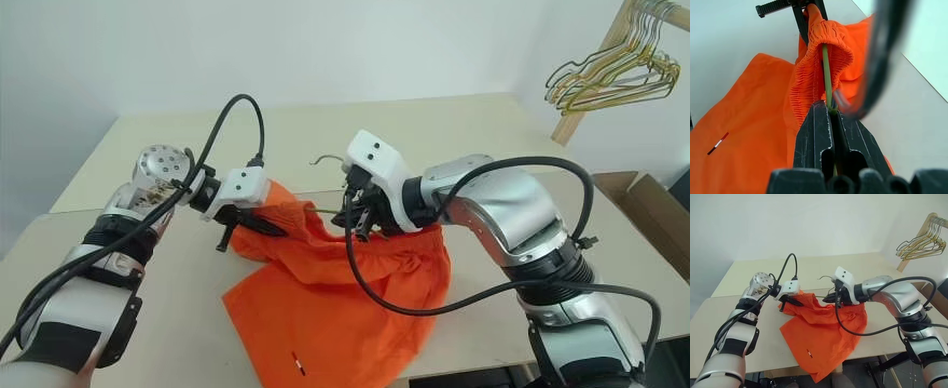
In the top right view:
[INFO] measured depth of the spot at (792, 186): 4.6 centimetres.
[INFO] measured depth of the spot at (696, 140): 23.1 centimetres.
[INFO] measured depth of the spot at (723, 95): 26.1 centimetres.
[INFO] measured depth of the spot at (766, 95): 26.7 centimetres.
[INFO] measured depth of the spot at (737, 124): 24.5 centimetres.
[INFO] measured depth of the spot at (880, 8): 9.2 centimetres.
